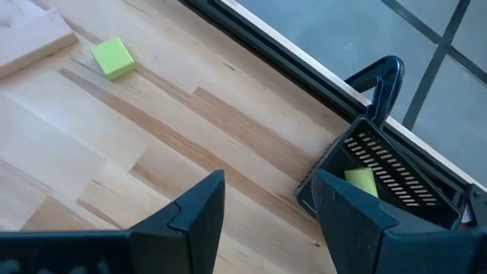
<question>Give the 3D distance separating the light green block at (112, 56) and the black basket at (362, 148). Measure in meters. Tell me briefly.</question>
<answer>0.278 meters</answer>
<question>Not the length, the width: how wide is the light green block at (112, 56)? Measure in meters. Answer in a sentence.</question>
<answer>That'd be about 0.029 meters.</answer>
<question>How far from the camera would you say the light green block at (112, 56) is? Measure in meters. Answer in a sentence.</question>
<answer>The depth is 0.240 meters.</answer>
